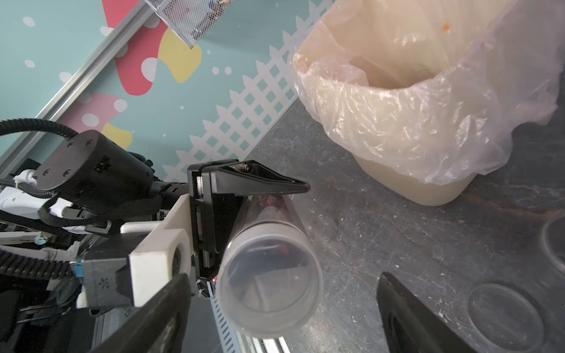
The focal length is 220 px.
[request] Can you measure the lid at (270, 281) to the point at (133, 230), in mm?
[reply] ~96 millimetres
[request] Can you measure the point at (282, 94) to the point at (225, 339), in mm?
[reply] ~664 millimetres
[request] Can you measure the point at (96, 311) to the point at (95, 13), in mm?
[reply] ~593 millimetres
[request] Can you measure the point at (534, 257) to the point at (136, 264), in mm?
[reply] ~420 millimetres
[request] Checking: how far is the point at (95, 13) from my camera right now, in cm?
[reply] ~45.1 centimetres
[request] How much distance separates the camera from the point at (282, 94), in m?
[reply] ~0.755 metres
